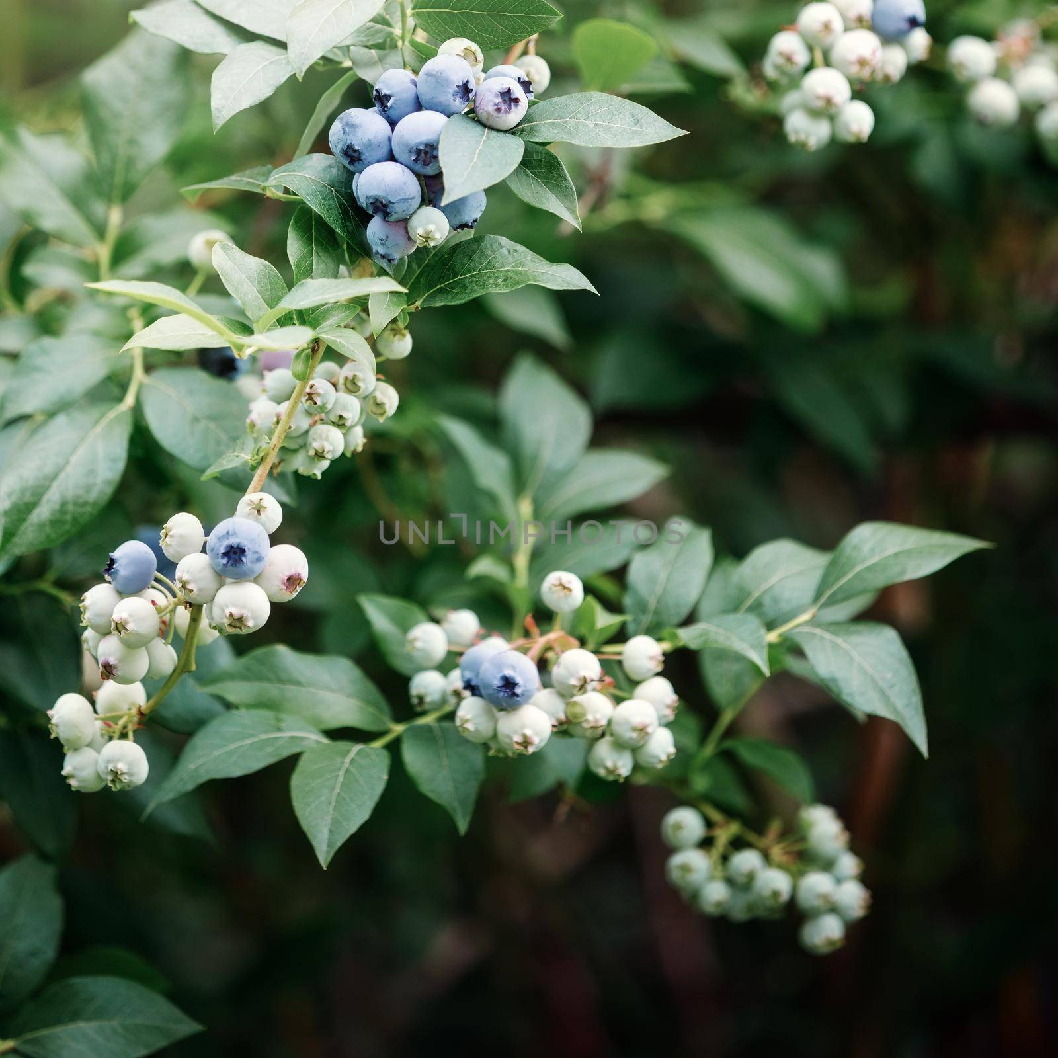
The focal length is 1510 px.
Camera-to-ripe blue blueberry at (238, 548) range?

I'd estimate 30.1 centimeters.

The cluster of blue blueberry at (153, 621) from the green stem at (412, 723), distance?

About 7.6 centimeters apart.

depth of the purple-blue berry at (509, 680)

About 33.0 centimeters from the camera.

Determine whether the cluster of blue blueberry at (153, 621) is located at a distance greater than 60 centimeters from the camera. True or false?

False

